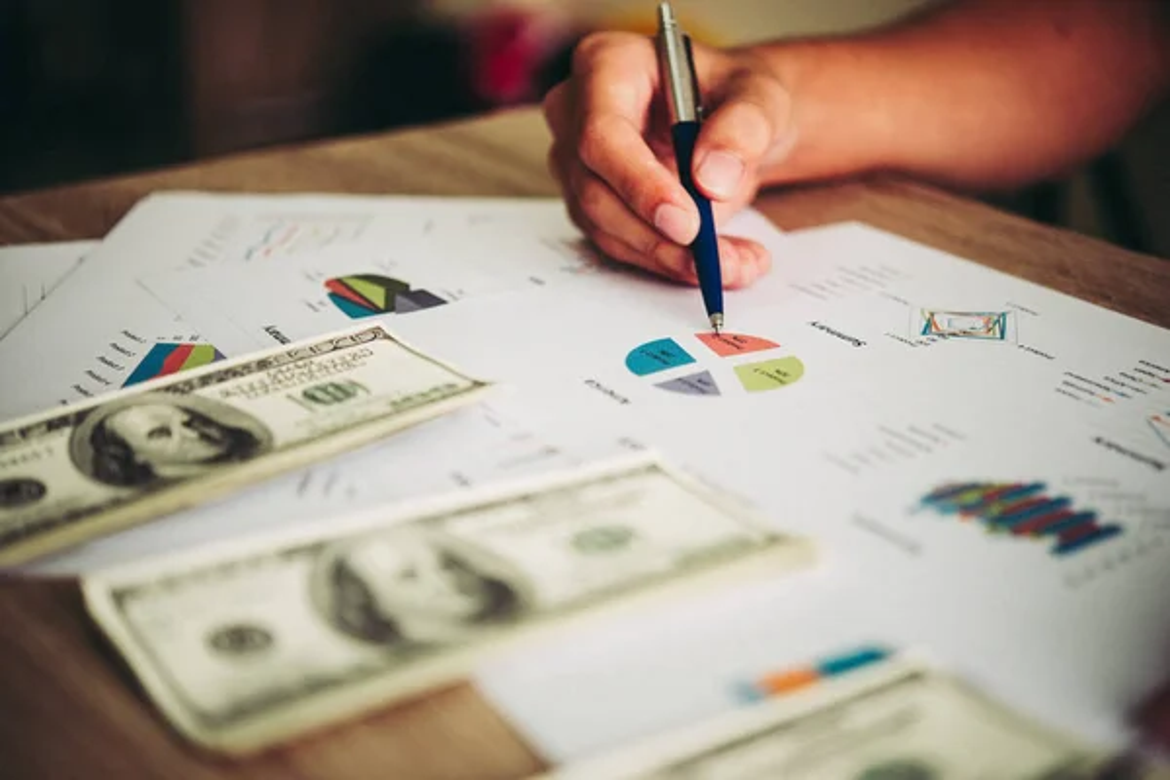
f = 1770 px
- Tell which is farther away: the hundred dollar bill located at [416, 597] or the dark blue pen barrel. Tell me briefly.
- I'd go with the dark blue pen barrel.
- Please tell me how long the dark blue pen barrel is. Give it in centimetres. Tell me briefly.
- It measures roughly 6.4 centimeters.
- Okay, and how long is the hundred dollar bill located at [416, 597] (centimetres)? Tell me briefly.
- I'd put the hundred dollar bill located at [416, 597] at 16.3 centimeters.
